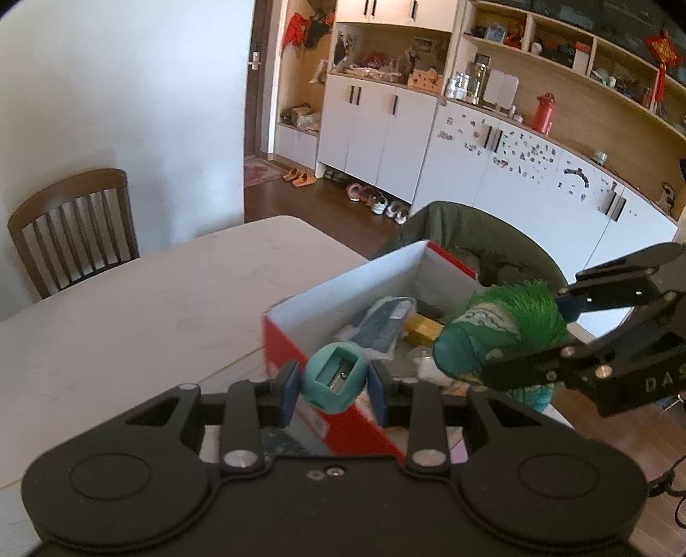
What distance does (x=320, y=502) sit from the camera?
4.5cm

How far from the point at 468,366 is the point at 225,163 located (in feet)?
4.36

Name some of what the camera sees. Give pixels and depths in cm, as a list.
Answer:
- round teal pencil sharpener (335, 378): 16.0 cm
- pouch (497, 334): 15.1 cm
- blue patterned mat (279, 441): 31.2 cm
- red box (343, 424): 26.6 cm

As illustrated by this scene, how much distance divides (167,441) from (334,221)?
223.9 centimetres

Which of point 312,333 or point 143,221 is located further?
point 143,221

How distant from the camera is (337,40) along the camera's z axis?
1.94m

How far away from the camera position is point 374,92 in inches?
76.34

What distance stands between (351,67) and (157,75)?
1.81 m

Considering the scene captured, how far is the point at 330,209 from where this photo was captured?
7.724 feet

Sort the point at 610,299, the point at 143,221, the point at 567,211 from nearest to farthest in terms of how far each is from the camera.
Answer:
the point at 610,299
the point at 143,221
the point at 567,211

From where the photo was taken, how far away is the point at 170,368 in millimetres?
354

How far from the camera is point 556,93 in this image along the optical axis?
4.372 feet

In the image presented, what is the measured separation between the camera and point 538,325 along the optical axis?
0.15 metres

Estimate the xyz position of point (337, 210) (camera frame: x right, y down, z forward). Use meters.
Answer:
(-0.009, -0.618, 2.355)

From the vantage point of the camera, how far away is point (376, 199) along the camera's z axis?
235.3cm

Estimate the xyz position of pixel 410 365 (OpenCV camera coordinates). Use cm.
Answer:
(8.8, 8.8, 37.9)

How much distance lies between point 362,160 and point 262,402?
2.42m

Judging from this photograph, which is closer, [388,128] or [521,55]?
[521,55]
